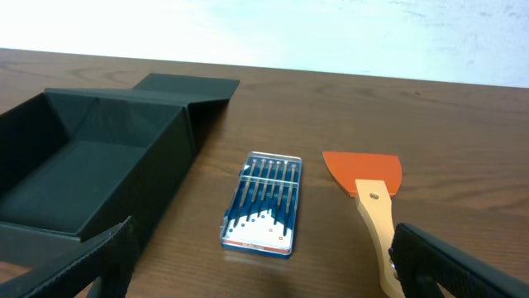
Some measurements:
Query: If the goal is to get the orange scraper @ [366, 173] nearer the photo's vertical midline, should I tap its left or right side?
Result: right
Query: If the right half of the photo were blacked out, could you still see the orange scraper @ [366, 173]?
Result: no
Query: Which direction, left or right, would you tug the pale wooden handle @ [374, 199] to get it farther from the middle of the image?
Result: right
